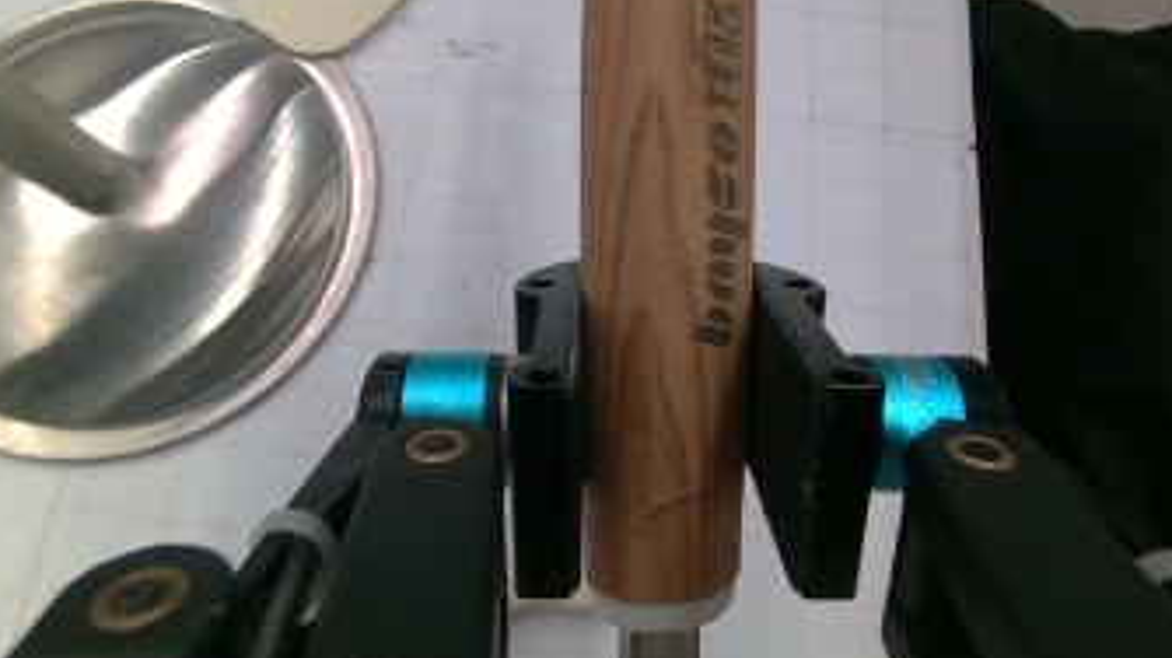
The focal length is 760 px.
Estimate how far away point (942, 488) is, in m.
0.064
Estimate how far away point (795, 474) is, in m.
0.081
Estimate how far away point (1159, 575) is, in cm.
6.1
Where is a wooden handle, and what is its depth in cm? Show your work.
Location: (666, 15)
Endpoints: (585, 237), (750, 237)
Apparent span = 750 - 585 = 165 px
True span: about 2.0 cm
Distance from the camera = focal length * true span / apparent span = 760 * 2.0 / 165 = 9.2 cm
